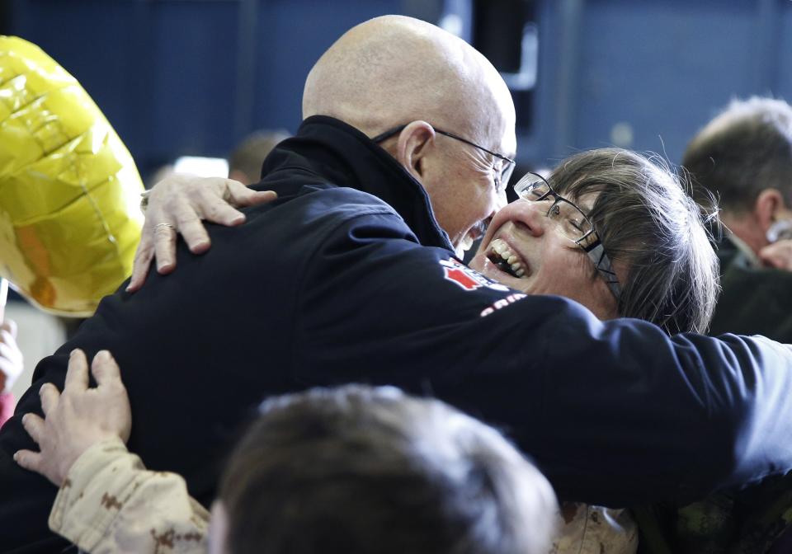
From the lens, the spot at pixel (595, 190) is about 142.9 cm away.
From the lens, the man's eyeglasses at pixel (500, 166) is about 157.7 cm away.
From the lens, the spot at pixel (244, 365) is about 123.6 cm away.
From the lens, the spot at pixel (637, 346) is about 120.8 cm away.
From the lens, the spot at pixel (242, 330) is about 124.0 cm away.
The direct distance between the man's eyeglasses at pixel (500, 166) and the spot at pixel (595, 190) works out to 16.9 cm.
